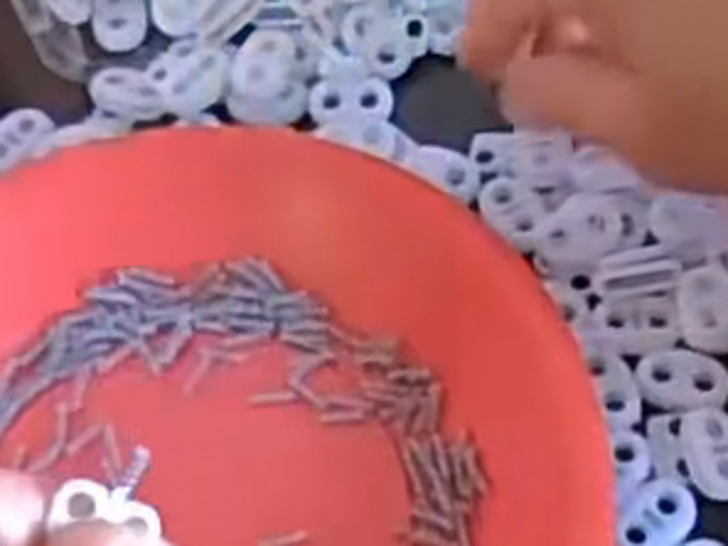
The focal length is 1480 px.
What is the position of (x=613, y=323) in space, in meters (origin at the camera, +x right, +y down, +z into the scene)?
(0.061, 0.012, 0.363)

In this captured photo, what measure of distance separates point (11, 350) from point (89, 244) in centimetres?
3.4

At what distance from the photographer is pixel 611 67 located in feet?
0.991

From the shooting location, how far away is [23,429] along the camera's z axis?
371mm

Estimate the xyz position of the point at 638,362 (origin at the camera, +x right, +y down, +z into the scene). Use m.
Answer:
(0.067, 0.022, 0.357)

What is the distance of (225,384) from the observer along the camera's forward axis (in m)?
0.370

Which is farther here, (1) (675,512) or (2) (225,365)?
(2) (225,365)

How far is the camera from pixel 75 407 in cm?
37.2

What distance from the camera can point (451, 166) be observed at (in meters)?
0.391

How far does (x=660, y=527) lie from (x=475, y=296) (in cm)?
6.9

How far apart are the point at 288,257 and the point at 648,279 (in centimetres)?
9.1

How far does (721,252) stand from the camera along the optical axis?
1.195ft

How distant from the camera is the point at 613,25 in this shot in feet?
0.978

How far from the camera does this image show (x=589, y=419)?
328 mm

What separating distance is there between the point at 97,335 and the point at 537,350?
115mm

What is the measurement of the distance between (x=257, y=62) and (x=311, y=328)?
0.081m

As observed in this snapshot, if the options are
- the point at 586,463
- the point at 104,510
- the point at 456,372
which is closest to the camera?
the point at 104,510

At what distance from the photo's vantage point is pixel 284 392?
0.367 metres

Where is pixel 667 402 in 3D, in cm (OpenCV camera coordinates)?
(7.3, 3.1, 35.1)

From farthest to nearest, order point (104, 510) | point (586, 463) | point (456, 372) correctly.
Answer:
point (456, 372) > point (586, 463) > point (104, 510)

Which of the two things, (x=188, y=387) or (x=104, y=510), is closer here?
(x=104, y=510)

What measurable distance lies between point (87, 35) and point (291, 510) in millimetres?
152

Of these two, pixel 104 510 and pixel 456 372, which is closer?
pixel 104 510
